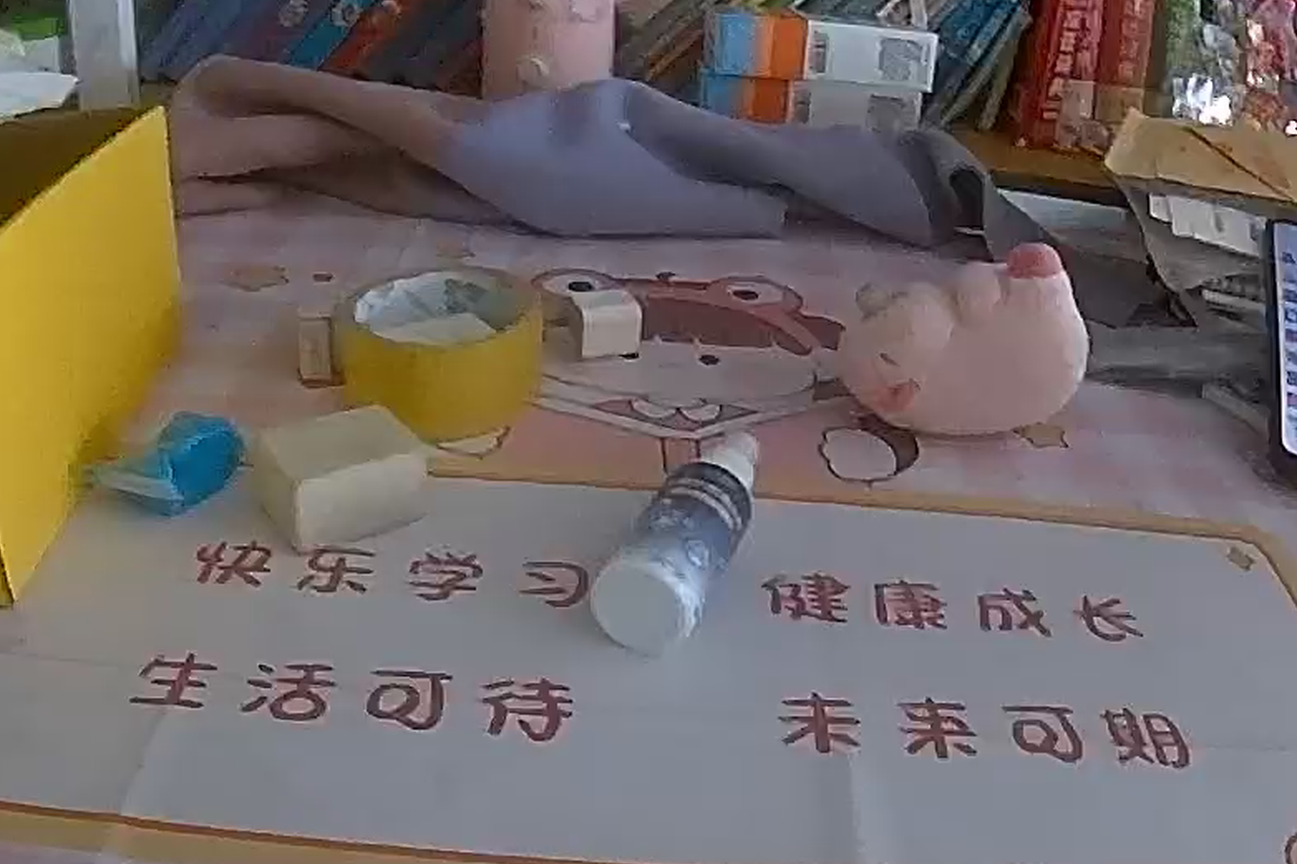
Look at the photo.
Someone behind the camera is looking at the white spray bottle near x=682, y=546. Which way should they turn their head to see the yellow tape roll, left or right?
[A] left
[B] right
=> A
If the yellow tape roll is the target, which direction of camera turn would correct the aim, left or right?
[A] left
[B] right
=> A
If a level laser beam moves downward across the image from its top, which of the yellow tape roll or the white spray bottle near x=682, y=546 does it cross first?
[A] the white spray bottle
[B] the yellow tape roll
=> B
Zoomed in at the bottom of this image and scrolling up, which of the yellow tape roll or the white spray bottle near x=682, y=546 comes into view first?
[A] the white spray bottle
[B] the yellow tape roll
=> A
